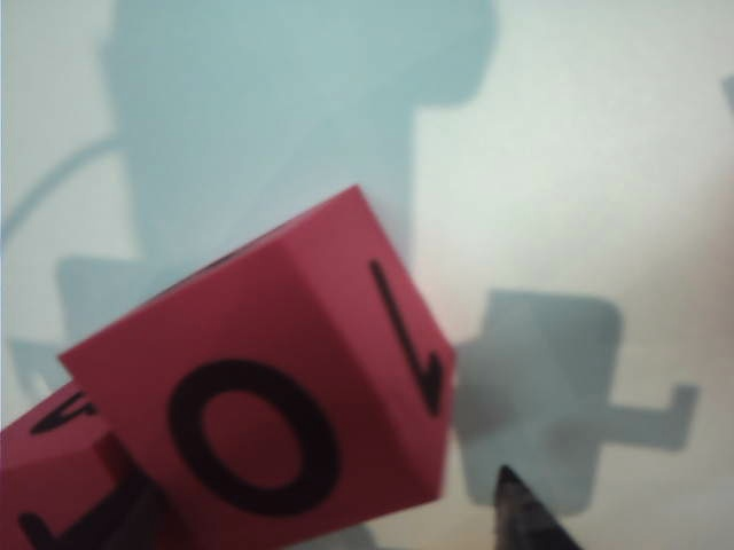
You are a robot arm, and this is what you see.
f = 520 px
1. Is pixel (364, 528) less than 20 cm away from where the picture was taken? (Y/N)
Y.
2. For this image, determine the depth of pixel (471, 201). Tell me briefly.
11.9 cm from the camera.
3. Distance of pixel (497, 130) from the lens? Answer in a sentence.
I'd estimate 11.3 cm.
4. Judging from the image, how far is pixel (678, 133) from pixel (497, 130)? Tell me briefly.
Approximately 3.6 cm.
